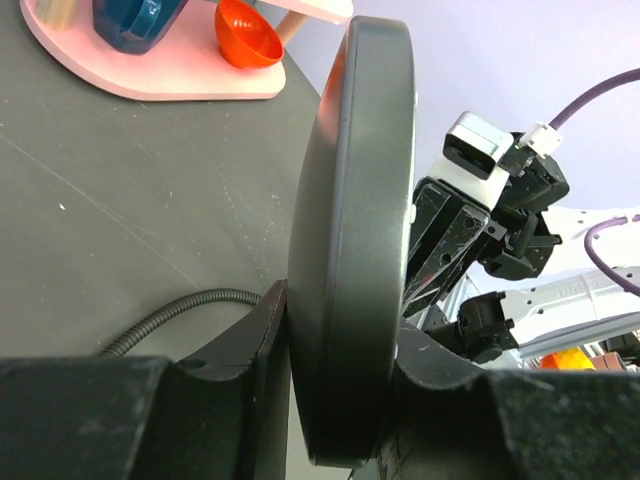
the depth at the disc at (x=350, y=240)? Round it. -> Around 7 centimetres.
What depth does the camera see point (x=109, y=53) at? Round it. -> Somewhere near 43 centimetres.
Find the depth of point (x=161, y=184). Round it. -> It's roughly 44 centimetres from the lens.
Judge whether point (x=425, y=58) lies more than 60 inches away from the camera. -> No.
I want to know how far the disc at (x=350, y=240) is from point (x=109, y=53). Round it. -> Best guess: 48 centimetres.
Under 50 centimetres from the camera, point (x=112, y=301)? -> Yes.
